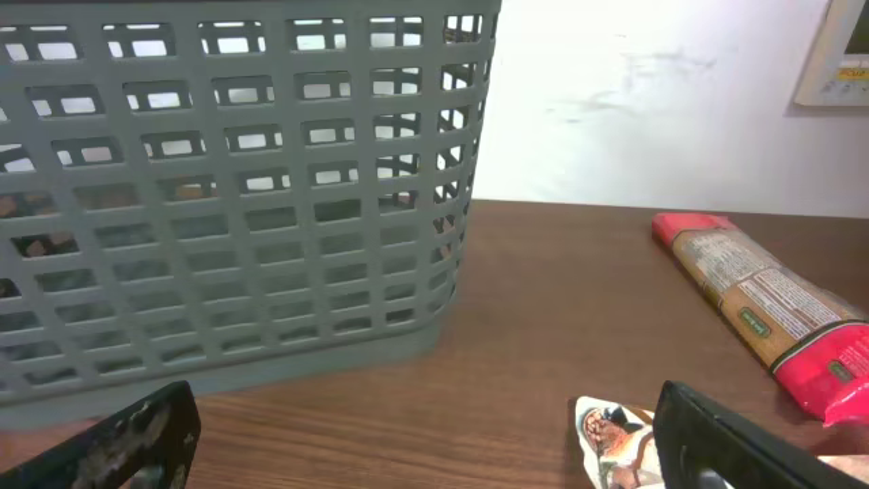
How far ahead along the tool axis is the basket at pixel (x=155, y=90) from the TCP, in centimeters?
about 12.9 cm
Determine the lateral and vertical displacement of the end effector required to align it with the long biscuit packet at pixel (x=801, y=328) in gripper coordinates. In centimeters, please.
27.3 cm right and 12.0 cm down
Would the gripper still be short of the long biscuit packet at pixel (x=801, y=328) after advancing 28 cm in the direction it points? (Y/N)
N
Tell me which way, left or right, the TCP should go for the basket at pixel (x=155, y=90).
left
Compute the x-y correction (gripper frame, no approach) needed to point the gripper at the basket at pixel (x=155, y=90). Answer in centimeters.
12.1 cm left and 5.3 cm up
